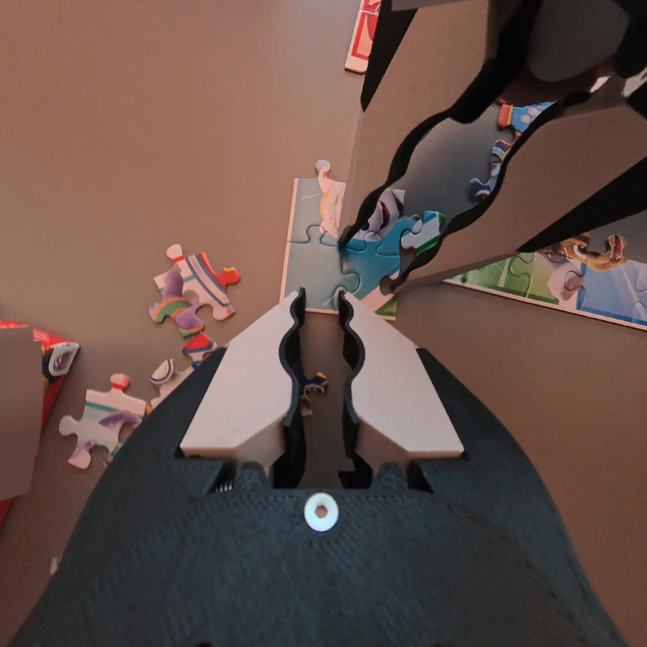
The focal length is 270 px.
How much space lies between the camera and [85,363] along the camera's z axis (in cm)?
15.0

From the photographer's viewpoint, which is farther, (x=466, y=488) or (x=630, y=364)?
(x=630, y=364)

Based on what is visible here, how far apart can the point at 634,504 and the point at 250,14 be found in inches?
14.29

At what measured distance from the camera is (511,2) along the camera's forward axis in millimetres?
72

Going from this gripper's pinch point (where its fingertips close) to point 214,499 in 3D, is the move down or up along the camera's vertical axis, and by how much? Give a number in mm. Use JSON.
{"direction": "down", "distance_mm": 48}

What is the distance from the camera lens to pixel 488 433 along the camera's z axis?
0.067 metres

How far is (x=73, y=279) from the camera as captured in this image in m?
0.153

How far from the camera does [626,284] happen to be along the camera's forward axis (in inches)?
6.28

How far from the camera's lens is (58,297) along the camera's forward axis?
152mm

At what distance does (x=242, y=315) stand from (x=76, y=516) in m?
0.136

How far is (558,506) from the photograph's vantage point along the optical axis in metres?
0.150

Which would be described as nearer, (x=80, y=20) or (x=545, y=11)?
(x=545, y=11)

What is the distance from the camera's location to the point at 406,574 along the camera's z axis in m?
0.042

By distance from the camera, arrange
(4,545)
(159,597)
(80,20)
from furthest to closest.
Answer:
(80,20)
(4,545)
(159,597)

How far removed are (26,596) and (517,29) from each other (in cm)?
31.2

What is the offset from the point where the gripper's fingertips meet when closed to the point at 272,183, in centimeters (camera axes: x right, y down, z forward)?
(-3.0, -6.7, 0.8)

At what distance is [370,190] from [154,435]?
0.115 meters

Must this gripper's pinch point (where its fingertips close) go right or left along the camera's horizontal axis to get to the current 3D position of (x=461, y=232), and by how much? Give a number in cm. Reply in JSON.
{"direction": "right", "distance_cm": 5.3}

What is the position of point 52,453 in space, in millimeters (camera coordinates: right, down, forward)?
(-146, 70, 146)

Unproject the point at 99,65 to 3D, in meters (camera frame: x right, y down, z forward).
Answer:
(-0.133, -0.154, 0.162)

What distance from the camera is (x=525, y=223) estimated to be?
9.1 cm

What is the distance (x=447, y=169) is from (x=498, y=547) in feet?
0.593

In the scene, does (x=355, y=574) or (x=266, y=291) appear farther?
(x=266, y=291)

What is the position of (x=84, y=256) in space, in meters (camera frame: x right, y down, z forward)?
(-0.136, -0.038, 0.154)

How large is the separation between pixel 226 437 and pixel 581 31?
143mm

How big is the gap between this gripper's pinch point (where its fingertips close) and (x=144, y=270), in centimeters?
10.3

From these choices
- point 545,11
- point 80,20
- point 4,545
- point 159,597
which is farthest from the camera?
point 80,20
